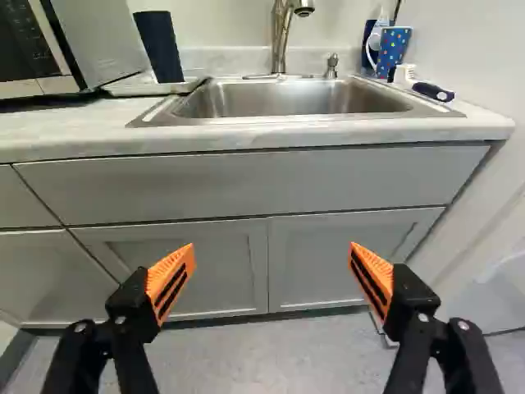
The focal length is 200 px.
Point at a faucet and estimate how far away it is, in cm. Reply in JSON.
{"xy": [280, 37], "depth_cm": 60.3}
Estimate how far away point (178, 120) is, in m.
0.360
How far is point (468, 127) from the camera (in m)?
0.345
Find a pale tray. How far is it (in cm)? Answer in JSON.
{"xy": [124, 87], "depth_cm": 49.2}
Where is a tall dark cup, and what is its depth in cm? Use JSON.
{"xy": [159, 47], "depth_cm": 48.3}
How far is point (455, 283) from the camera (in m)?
0.482
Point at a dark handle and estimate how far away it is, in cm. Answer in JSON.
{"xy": [434, 90], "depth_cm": 45.3}
